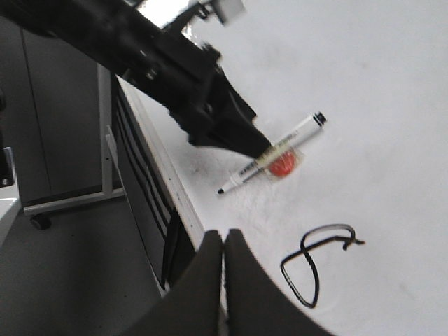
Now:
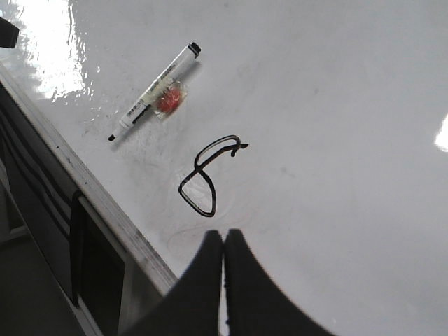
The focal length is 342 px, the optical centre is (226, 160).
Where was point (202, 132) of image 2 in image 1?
[313, 210]
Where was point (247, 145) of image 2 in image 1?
[363, 242]
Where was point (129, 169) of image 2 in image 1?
[234, 225]
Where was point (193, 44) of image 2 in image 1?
[319, 115]
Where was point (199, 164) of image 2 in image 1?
[305, 245]
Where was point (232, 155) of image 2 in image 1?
[344, 249]
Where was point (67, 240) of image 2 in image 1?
[163, 239]
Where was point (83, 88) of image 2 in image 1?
hidden
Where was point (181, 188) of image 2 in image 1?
[283, 265]
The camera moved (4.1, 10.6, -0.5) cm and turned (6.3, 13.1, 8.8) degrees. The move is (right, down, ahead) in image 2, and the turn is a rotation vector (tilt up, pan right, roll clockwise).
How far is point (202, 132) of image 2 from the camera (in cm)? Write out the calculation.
Same point in image 1: (313, 210)
Lens distortion: small
Corrected for the turn = (313, 210) rotated by (-6.3, -13.1, -8.8) degrees = (243, 239)
Parallax in y = 239 − 132 = 107 px
Pixels from centre = 239 − 160 = 79 px
Depth = (focal length × move down − pixels from centre × move ahead) / parallax = (342 × 10.6 − 79 × (-0.5)) / 107 = (3625.2 − (-39.5)) / 107 = 3664.7 / 107 = 34.2 cm
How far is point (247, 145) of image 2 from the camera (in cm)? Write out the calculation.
Same point in image 1: (363, 242)
Lens distortion: small
Corrected for the turn = (363, 242) rotated by (-6.3, -13.1, -8.8) degrees = (294, 261)
Parallax in y = 261 − 145 = 116 px
Pixels from centre = 261 − 160 = 101 px
Depth = (focal length × move down − pixels from centre × move ahead) / parallax = (342 × 10.6 − 101 × (-0.5)) / 116 = (3625.2 − (-50.5)) / 116 = 3675.7 / 116 = 31.7 cm
